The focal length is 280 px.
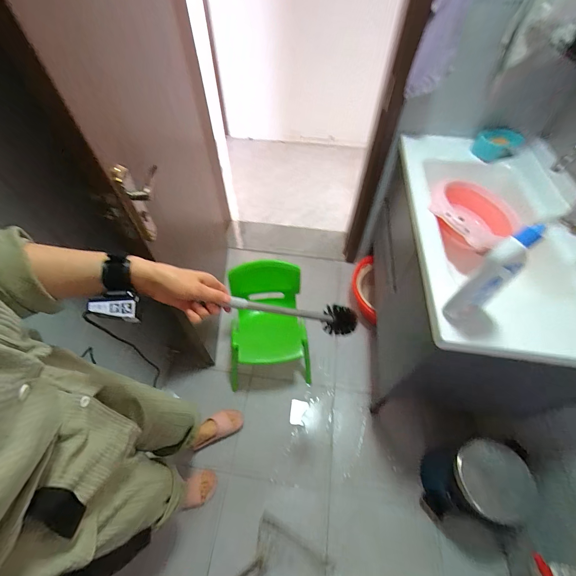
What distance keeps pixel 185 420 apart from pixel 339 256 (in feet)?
4.138

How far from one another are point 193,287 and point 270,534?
1130mm

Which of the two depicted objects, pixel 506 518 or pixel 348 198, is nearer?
pixel 506 518

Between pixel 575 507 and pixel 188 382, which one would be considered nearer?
pixel 575 507

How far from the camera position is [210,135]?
69.67 inches

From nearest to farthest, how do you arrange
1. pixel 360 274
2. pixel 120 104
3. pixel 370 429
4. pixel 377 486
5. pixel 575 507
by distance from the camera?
1. pixel 575 507
2. pixel 120 104
3. pixel 377 486
4. pixel 370 429
5. pixel 360 274

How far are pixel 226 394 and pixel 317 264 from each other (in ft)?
2.929

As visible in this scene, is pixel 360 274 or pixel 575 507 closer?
pixel 575 507

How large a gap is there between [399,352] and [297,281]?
0.573m

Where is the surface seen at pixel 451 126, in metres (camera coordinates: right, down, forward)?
(0.691, -0.683, 1.177)

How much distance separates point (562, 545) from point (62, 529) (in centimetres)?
114.5

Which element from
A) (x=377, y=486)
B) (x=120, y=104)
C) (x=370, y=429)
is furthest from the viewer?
(x=370, y=429)

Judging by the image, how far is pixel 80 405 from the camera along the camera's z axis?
404 millimetres

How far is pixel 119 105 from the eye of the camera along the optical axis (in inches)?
38.73

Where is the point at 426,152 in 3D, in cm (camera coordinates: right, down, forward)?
(49.4, -48.6, 99.6)

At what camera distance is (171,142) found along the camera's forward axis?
1.017 m

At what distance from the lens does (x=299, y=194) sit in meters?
2.132

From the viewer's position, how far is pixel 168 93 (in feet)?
2.995

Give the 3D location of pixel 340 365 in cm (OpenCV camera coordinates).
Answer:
(25.7, 37.5, 135.5)

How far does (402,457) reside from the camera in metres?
1.130

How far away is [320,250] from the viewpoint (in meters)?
1.749

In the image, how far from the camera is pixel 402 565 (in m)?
0.953

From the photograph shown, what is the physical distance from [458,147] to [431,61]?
0.983 feet
